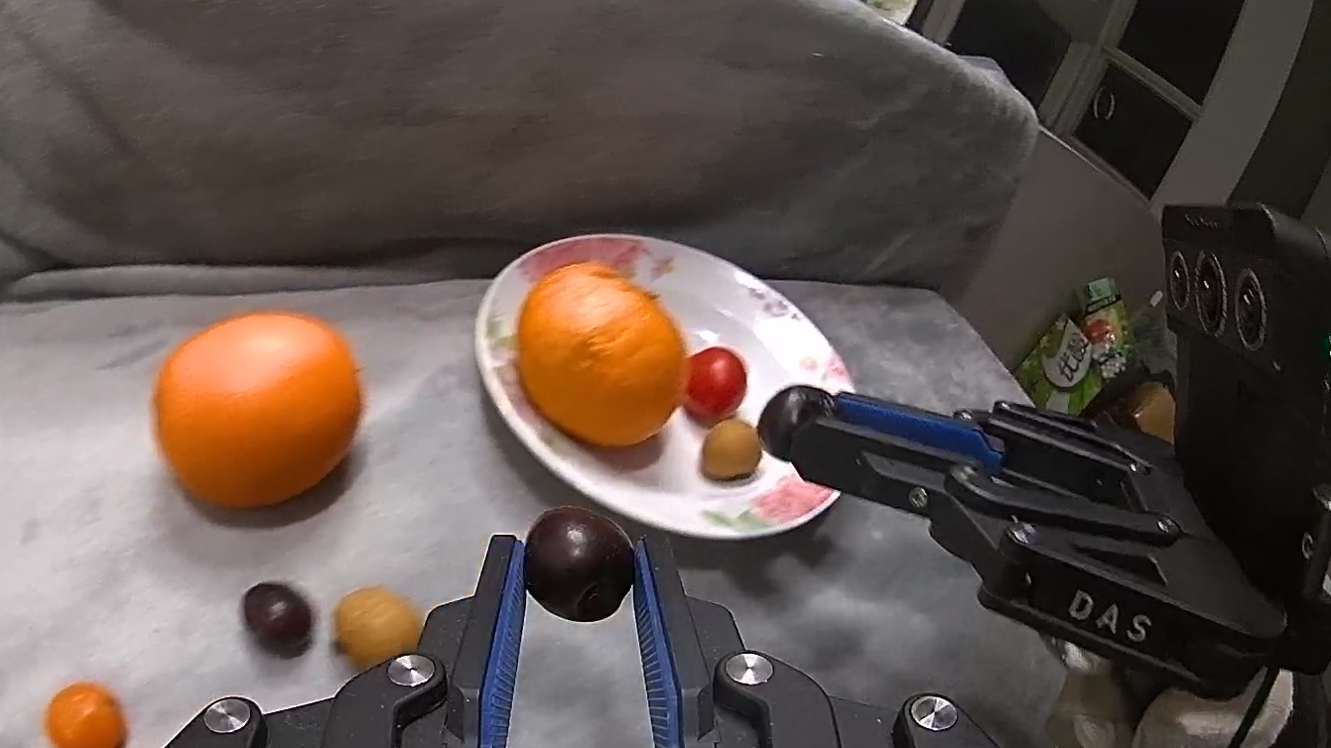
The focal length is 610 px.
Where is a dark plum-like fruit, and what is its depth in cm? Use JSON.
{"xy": [579, 564], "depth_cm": 11.1}
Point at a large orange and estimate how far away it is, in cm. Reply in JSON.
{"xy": [256, 407], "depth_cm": 16.5}
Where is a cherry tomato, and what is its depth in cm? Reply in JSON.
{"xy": [715, 382], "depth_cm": 26.0}
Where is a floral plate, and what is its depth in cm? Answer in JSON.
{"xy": [800, 322], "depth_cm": 30.5}
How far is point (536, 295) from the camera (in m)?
0.22
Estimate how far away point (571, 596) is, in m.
0.11
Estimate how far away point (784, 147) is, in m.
0.32
